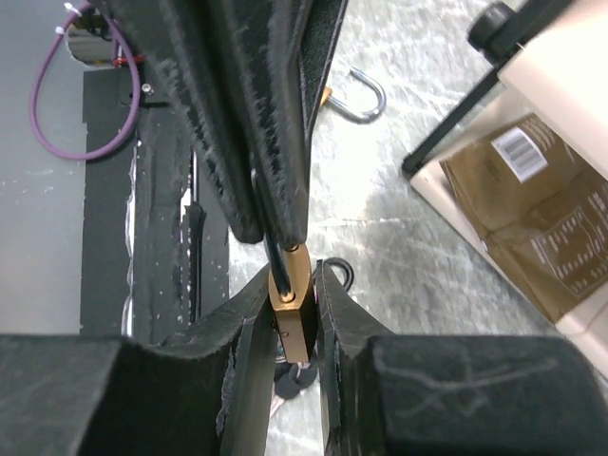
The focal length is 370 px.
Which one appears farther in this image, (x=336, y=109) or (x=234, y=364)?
(x=336, y=109)

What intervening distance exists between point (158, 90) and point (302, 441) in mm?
415

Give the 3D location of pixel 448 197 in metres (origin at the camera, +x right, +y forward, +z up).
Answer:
(0.143, 0.388, 0.030)

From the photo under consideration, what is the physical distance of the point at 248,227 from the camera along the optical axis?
8.3 cm

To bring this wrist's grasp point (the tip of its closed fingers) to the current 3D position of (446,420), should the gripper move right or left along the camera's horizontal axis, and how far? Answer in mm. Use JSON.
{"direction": "right", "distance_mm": 16}

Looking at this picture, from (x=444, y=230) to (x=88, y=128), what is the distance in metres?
0.420

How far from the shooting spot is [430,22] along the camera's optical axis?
46.1 cm

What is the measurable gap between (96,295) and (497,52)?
418 millimetres

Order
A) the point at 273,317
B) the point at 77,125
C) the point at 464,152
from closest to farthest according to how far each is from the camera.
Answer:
the point at 273,317 < the point at 464,152 < the point at 77,125

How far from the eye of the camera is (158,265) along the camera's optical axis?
40.1 cm

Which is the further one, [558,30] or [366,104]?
[366,104]

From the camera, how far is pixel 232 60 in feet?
0.201

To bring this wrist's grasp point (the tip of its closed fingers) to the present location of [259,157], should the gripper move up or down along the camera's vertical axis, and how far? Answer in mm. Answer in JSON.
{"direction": "up", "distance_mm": 31}

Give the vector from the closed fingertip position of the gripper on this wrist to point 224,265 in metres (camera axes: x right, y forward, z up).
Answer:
(-0.089, 0.258, -0.025)

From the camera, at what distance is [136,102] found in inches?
16.75

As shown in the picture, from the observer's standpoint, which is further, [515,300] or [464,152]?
[515,300]

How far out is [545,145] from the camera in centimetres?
36.1

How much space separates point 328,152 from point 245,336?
14.46 inches

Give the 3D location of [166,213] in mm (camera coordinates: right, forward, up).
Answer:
(-160, 413, 14)

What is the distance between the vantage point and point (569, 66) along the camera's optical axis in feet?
0.639

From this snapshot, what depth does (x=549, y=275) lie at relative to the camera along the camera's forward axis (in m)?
0.365

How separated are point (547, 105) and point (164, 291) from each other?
371 millimetres

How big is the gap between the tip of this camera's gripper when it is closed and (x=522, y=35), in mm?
180

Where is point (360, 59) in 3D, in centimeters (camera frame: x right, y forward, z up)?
(6.0, 45.0, 20.1)

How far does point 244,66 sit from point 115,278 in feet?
1.307

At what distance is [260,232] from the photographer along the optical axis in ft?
0.280

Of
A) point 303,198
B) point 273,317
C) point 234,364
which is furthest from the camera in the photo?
point 273,317
